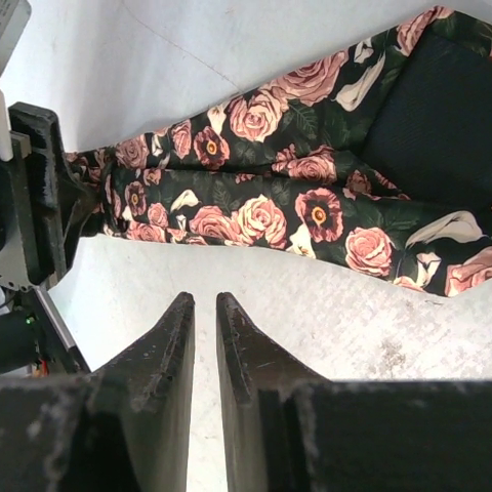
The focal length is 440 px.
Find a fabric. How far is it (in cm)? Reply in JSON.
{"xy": [251, 176], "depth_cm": 20.3}
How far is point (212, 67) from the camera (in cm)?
22.1
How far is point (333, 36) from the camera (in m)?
0.169
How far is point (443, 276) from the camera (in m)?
0.143
